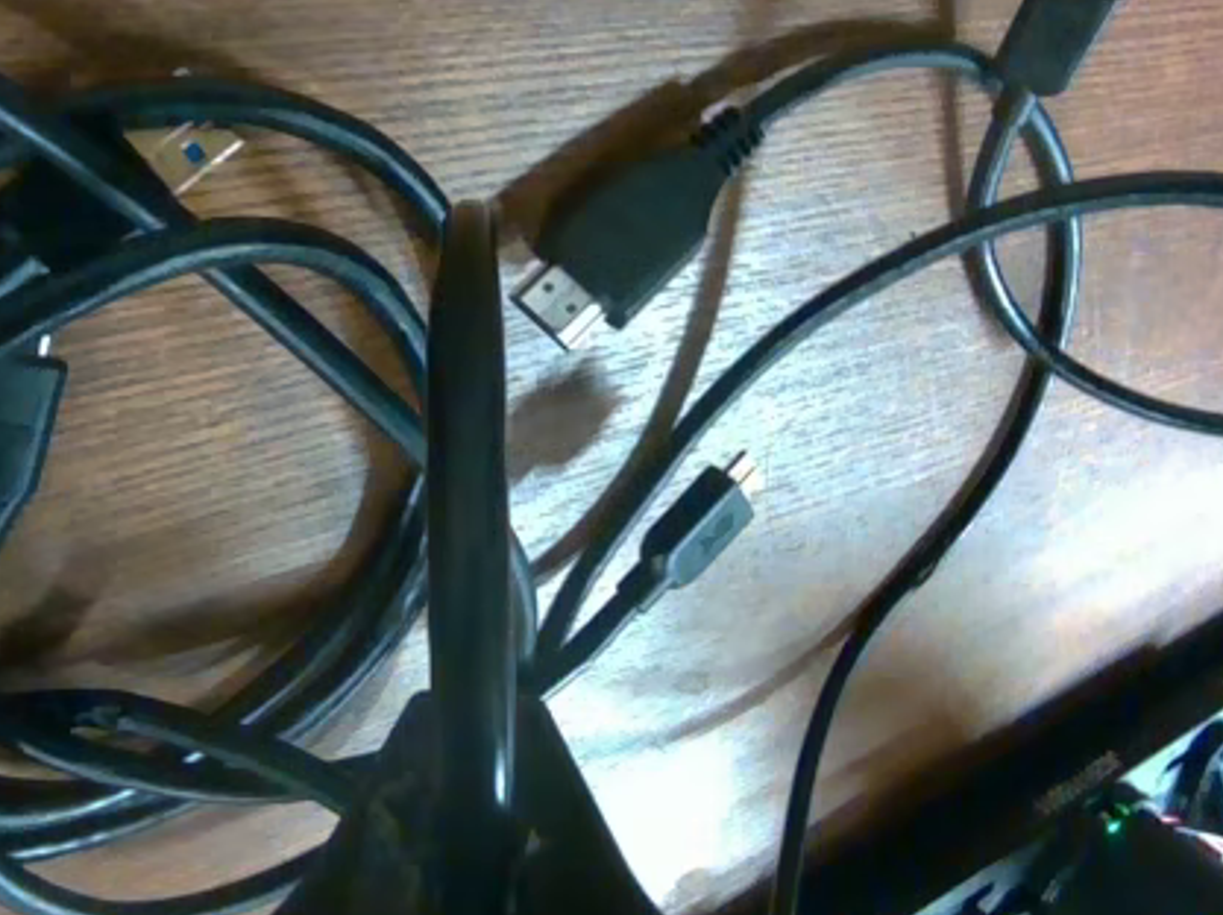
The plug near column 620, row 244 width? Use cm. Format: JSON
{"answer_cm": 2.1}
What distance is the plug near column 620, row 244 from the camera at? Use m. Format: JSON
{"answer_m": 0.163}
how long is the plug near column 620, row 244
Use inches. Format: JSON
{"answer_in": 2.0}
